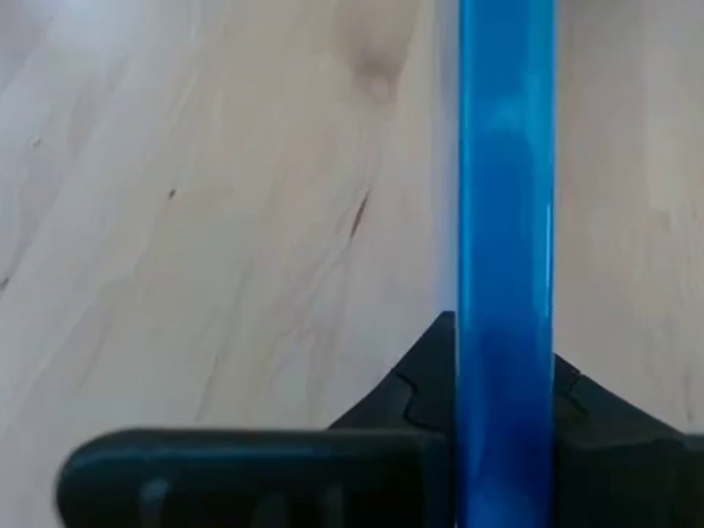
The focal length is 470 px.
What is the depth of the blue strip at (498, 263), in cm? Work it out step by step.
Real span: about 1.1 cm
Endpoints: (459, 263), (551, 264)
Apparent span = sqrt((551 - 459)^2 + (264 - 263)^2) = 92 px
Depth = focal length * real span / apparent span = 470 * 1.1 / 92 = 5.6 cm
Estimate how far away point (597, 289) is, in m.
0.21
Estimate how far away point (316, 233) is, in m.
0.20
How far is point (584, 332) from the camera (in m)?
0.20
